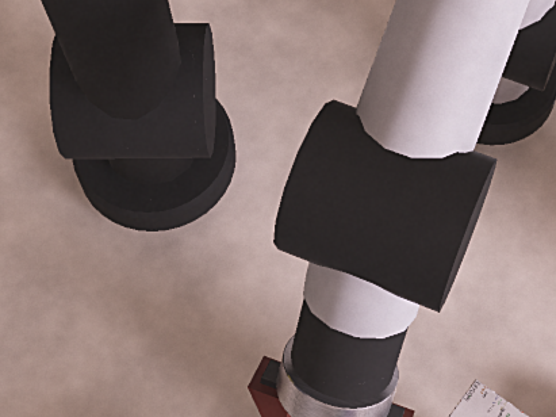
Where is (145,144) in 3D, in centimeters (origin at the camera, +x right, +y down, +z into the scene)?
(-10.2, -4.9, 92.7)

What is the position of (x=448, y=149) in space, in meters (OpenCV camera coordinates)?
(0.091, -0.031, 0.640)

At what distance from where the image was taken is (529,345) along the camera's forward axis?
0.984 m

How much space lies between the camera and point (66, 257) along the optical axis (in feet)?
3.390

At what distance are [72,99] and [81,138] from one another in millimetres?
34

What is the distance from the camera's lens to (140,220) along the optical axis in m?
1.015

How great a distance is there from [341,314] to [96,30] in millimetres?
255

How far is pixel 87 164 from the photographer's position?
1030mm

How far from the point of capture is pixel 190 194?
1014mm

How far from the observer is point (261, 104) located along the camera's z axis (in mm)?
1087

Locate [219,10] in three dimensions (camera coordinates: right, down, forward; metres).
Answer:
(-0.055, -0.186, 1.131)

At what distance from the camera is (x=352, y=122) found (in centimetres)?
65.1

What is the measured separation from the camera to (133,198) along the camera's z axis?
1.015 m

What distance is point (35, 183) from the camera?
1064mm
